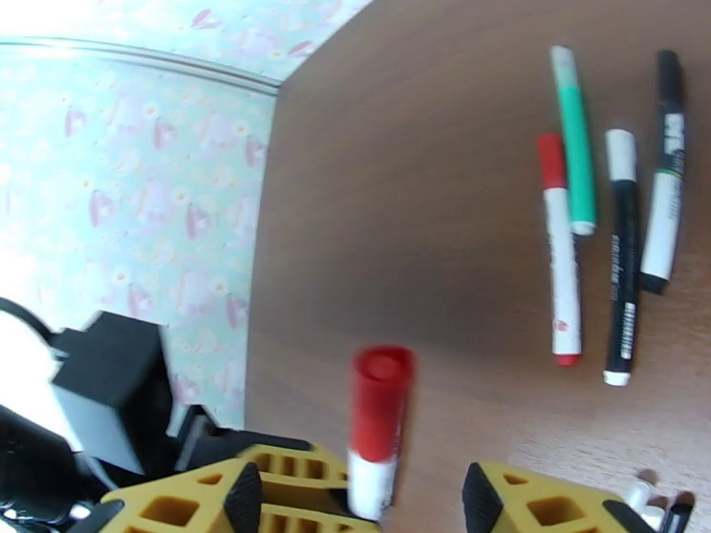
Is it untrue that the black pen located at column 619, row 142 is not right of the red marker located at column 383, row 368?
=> yes
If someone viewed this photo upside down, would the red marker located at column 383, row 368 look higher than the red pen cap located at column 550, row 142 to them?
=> yes
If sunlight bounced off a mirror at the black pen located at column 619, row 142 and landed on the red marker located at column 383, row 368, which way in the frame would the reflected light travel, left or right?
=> left
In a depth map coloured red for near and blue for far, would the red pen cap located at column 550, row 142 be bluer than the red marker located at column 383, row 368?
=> yes
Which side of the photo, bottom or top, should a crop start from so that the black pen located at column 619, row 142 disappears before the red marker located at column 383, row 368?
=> top
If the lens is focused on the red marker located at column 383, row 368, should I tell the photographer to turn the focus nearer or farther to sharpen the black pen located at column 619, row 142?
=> farther
